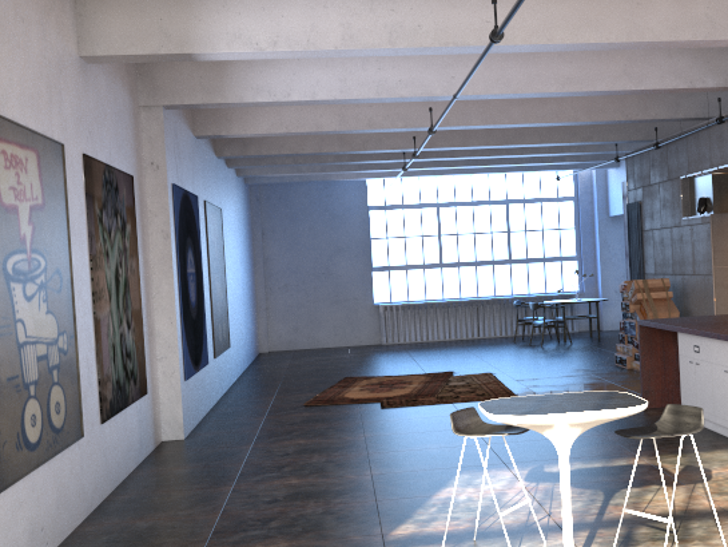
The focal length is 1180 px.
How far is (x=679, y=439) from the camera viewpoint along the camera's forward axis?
33.8 ft

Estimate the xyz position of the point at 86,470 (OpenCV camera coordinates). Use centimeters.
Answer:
(-201, 144, 898)

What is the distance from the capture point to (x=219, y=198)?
18481 millimetres

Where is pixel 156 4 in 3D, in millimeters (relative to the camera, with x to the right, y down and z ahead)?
(-1614, -2118, 9720)

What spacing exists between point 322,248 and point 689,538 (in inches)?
761

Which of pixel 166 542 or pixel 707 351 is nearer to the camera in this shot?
pixel 166 542

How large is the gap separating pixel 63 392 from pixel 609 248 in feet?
61.3

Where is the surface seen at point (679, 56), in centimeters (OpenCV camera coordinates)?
(345, -238, 1273)

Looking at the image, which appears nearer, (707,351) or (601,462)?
(601,462)

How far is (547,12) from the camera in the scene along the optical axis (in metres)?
9.80

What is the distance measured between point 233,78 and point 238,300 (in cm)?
858

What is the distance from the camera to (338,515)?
821cm

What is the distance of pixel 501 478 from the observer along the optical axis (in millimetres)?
9121

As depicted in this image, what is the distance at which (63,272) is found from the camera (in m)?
8.64

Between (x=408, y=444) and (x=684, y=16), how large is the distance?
4.64m

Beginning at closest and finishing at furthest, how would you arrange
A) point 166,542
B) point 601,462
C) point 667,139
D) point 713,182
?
point 166,542 < point 601,462 < point 713,182 < point 667,139

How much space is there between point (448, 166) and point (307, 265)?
15.8 ft

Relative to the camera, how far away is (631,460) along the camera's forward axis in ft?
30.9

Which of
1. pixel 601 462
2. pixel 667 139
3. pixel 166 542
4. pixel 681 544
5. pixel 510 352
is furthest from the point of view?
pixel 510 352

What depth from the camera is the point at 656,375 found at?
1248cm

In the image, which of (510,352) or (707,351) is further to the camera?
(510,352)

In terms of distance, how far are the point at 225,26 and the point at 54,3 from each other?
136 cm

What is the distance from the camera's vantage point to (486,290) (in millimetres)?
25951
